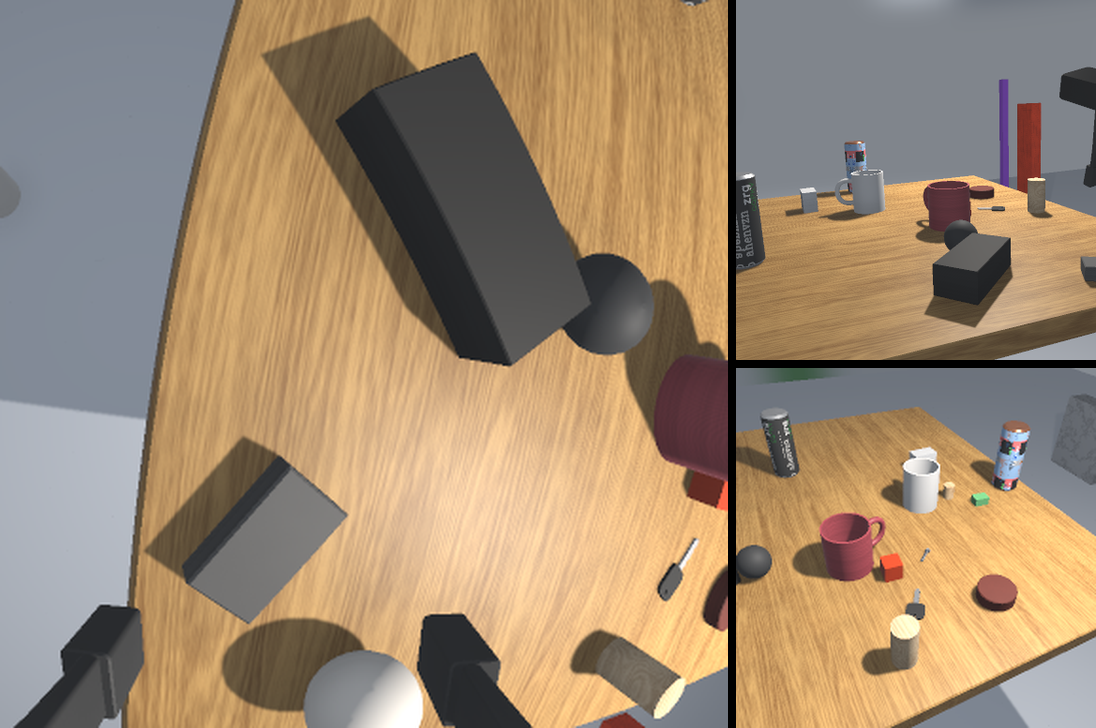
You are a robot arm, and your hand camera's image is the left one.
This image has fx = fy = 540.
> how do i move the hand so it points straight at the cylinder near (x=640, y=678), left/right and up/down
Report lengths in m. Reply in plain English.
To aim the arm at the cylinder near (x=640, y=678), jog it 0.243 meters right and 0.132 meters down.
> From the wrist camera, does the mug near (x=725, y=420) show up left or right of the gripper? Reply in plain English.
The mug near (x=725, y=420) is positioned to the gripper's right.
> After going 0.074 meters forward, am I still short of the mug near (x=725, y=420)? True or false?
True.
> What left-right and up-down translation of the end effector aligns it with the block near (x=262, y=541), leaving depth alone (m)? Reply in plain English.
Lining the jaws up with the block near (x=262, y=541) requires a translation of 0.008 meters left and 0.002 meters up.
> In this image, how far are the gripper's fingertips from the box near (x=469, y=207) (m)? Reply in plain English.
Measured from the fingertips, the box near (x=469, y=207) is 0.163 meters away.
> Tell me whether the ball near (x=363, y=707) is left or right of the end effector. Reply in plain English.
For alignment with the ball near (x=363, y=707), the direction of travel is right.
